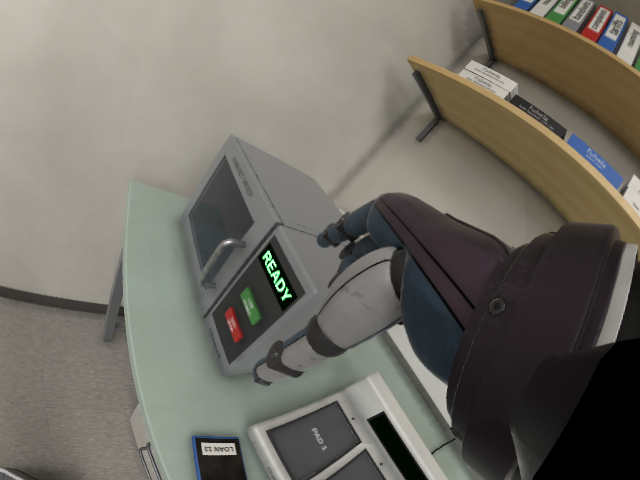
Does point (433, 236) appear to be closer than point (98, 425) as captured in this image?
Yes

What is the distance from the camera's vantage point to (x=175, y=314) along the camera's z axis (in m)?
0.384

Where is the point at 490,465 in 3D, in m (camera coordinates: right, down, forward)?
(0.029, 0.038, 0.026)

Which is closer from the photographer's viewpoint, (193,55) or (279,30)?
(193,55)

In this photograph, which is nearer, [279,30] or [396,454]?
[396,454]

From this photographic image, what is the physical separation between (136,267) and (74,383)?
81.1cm

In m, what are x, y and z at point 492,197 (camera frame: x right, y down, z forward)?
(0.538, -0.133, 0.689)

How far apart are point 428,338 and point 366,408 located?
1.606 feet

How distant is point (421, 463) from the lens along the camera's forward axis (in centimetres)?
33.6

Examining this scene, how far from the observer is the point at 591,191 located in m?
0.331

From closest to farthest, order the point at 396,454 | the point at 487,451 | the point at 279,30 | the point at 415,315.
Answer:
the point at 487,451 → the point at 415,315 → the point at 396,454 → the point at 279,30

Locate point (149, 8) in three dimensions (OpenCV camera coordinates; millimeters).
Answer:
(-373, -507, 323)

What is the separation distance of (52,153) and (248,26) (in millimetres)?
610

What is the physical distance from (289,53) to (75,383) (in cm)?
135.2

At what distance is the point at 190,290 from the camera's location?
0.446 metres

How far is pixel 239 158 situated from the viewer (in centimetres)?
43.6

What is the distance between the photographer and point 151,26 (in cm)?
35.9

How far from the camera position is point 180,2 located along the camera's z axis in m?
0.350

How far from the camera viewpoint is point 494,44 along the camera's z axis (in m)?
0.628

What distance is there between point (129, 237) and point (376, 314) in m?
0.513

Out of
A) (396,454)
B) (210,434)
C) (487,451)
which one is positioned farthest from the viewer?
(396,454)

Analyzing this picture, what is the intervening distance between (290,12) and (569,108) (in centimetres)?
93.4

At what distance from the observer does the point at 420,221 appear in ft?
0.261
